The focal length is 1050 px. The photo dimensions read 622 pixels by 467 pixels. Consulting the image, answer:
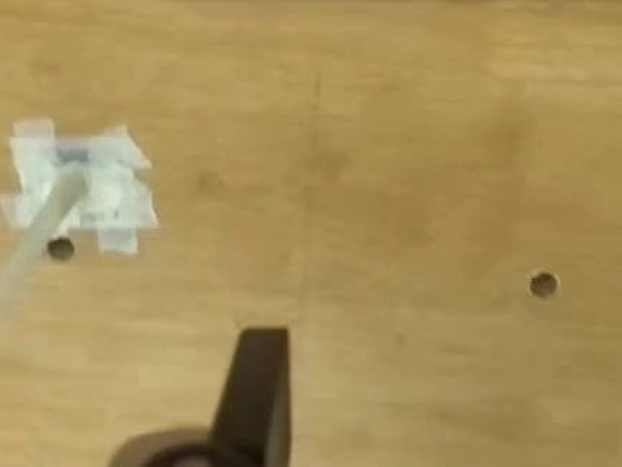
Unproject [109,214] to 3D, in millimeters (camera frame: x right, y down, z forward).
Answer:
(-64, -6, 336)

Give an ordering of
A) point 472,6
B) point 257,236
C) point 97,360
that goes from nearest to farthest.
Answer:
1. point 472,6
2. point 257,236
3. point 97,360

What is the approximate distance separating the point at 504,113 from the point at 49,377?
0.178 m

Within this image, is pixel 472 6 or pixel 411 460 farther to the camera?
pixel 411 460

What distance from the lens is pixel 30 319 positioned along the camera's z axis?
355mm

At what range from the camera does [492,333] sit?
1.147 ft

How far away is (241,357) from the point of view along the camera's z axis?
0.473 ft

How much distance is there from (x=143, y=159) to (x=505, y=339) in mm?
133

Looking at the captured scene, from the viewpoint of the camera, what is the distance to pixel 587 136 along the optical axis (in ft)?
1.047

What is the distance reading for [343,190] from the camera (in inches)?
13.02

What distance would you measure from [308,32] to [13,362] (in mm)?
153

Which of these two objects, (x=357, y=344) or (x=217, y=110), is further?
(x=357, y=344)

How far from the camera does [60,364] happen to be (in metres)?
0.362

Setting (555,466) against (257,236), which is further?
(555,466)

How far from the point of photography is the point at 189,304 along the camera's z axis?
35.0 centimetres

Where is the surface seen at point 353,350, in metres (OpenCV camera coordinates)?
(0.015, 0.040, 0.355)

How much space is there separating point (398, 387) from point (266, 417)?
0.778ft

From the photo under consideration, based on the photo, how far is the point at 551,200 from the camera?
0.329 metres

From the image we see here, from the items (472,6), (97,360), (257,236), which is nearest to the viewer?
(472,6)

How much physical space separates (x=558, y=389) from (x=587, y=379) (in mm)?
10

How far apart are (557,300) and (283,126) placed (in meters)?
0.108

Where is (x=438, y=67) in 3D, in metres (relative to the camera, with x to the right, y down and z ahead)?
(0.038, -0.050, 0.312)

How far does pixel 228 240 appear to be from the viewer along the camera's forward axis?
1.114 feet
